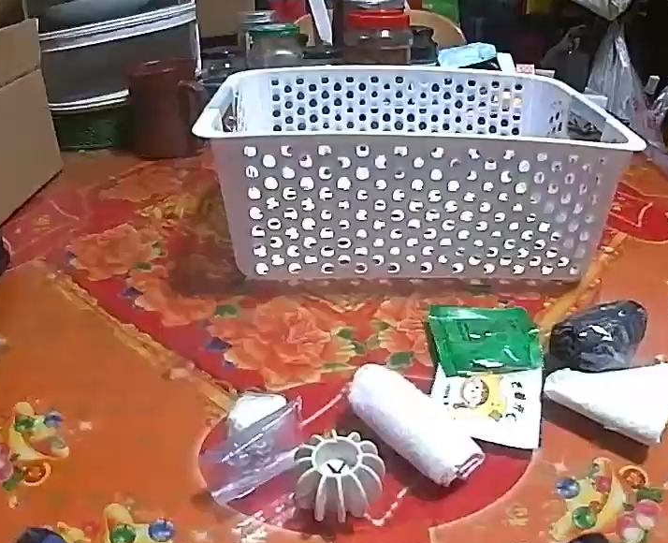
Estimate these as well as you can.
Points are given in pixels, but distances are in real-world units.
[INFO] Euclidean distance the point at 185,212 to the point at 198,168: 11.2 centimeters
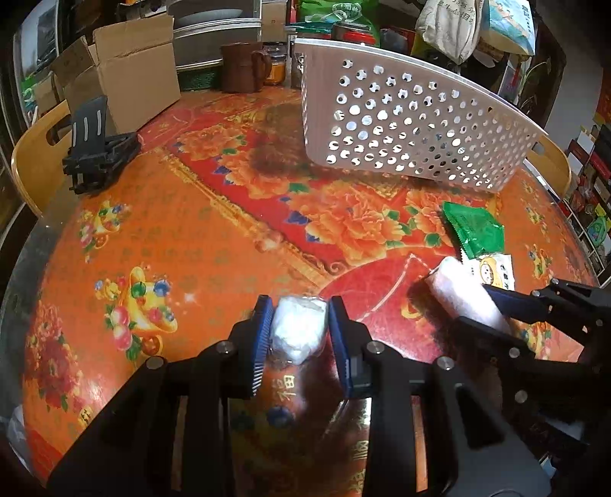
[INFO] Euclidean distance the point at 296,406 to the point at 142,333: 10.4 centimeters
